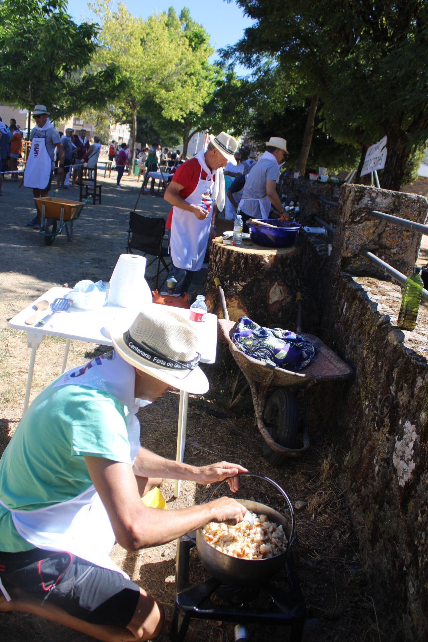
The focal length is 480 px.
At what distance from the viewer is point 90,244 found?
360 inches

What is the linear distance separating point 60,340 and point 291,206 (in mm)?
7426

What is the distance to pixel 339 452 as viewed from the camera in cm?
330

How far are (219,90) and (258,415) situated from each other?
1449 cm

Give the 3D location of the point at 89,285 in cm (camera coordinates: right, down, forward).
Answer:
(-82, -24, 318)

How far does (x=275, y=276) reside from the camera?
15.3ft

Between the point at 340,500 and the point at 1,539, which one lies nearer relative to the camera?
the point at 1,539

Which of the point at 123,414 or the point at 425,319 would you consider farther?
the point at 425,319

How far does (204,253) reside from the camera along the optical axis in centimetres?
530

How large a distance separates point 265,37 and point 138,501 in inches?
448

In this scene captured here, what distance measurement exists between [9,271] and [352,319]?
5.03 meters

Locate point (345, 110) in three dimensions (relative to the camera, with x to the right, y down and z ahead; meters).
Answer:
(2.08, -3.34, 7.60)

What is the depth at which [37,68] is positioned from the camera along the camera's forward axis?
536 inches

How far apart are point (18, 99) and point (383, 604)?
1626cm

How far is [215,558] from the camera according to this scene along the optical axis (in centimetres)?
206

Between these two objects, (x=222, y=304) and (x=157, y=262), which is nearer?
(x=222, y=304)

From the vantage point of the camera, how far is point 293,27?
10141 mm

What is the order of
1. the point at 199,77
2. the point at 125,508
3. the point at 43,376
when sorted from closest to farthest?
the point at 125,508
the point at 43,376
the point at 199,77

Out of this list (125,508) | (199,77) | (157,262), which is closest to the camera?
(125,508)

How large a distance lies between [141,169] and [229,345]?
960 inches

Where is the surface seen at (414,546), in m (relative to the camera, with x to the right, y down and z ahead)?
(0.85, 0.96, 2.04)

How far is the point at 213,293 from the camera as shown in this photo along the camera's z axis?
4.83 m

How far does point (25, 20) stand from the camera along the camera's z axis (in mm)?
13914
